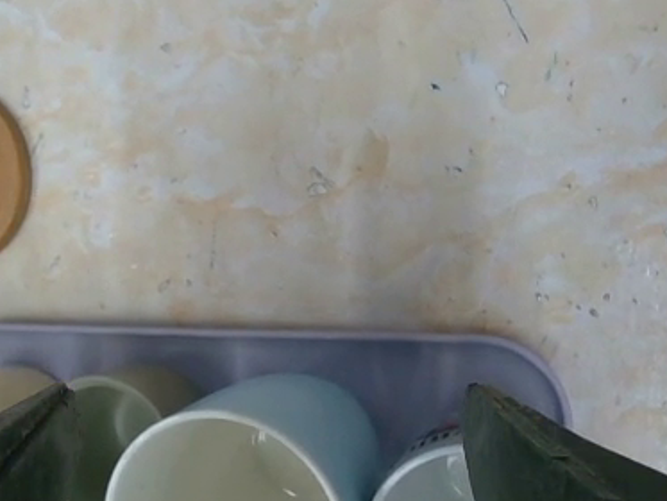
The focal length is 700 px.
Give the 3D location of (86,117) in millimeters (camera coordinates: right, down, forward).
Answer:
(-117, -63, 330)

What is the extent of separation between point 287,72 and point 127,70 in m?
0.077

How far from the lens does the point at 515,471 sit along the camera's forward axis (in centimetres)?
11.8

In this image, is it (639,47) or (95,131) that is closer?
(639,47)

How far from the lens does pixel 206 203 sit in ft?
1.039

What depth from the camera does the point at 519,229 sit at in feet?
0.931

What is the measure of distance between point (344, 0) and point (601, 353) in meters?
0.176

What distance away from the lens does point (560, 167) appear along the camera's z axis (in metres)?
0.279

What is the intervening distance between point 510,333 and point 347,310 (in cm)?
6.8

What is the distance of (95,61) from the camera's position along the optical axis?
0.328 m

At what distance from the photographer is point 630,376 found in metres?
0.275

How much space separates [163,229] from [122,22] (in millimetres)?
97

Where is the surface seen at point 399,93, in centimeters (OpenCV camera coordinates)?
(2.7, -6.3, 29.4)

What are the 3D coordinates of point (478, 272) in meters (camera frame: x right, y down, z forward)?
(0.058, 0.009, 0.288)

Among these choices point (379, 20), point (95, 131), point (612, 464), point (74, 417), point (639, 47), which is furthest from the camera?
point (95, 131)

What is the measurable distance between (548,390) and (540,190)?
79 millimetres

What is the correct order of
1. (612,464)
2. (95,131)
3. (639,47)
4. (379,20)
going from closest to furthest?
(612,464), (639,47), (379,20), (95,131)

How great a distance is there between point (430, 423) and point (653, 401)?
0.282 ft

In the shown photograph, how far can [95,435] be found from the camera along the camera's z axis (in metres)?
0.306

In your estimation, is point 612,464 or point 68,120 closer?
point 612,464

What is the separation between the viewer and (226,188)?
314mm

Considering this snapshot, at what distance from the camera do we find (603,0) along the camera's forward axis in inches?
10.79

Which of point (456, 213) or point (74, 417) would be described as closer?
point (74, 417)
